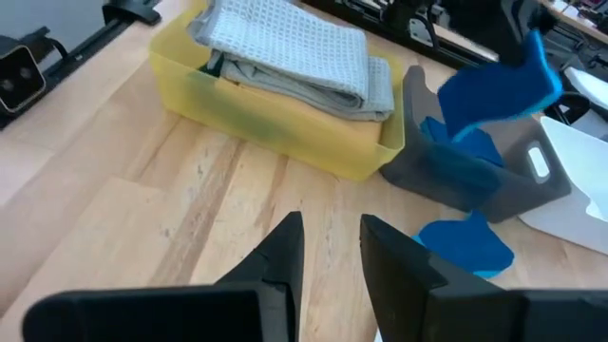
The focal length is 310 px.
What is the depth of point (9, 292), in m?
0.191
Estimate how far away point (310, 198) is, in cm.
30.9
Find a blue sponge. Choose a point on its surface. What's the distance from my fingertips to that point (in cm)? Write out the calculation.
Where the fingertips would meet: at (335, 225), depth ≈ 10.9 cm
Blue sponge: at (463, 241), depth ≈ 32.2 cm
Forward = object depth − fingertip depth = 32.2 − 10.9 = 21.3 cm
Right of the fingertips ≈ 15.6 cm
Down from the fingertips ≈ 5.4 cm
Distance = √(forward² + right² + down²) = √(21.3² + 15.6² + 5.4²) = 26.9 cm
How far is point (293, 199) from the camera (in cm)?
30.1
